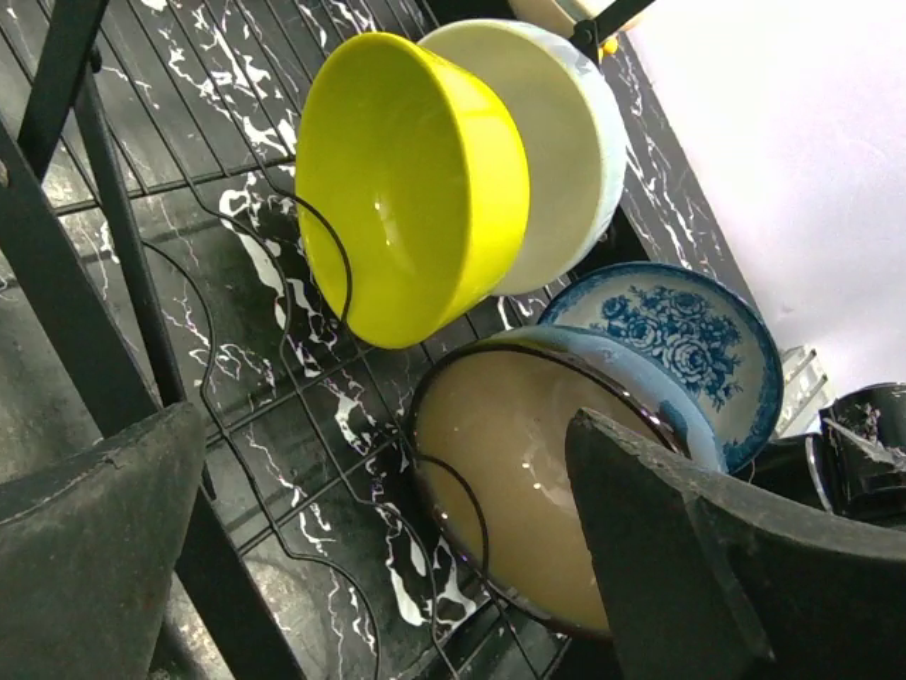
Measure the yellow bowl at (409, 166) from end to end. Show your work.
Physical size ~ 10.4 cm
Edges: (358, 36), (465, 310)
Apparent size = sqrt((465 - 358)**2 + (310 - 36)**2) = 294 px
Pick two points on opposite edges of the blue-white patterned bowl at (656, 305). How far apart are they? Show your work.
Physical size ~ 10.8 cm
Edges: (593, 273), (777, 418)
Apparent size = sqrt((777 - 593)**2 + (418 - 273)**2) = 234 px
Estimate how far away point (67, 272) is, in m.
0.16
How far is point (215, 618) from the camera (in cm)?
17.2
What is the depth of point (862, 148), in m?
0.58
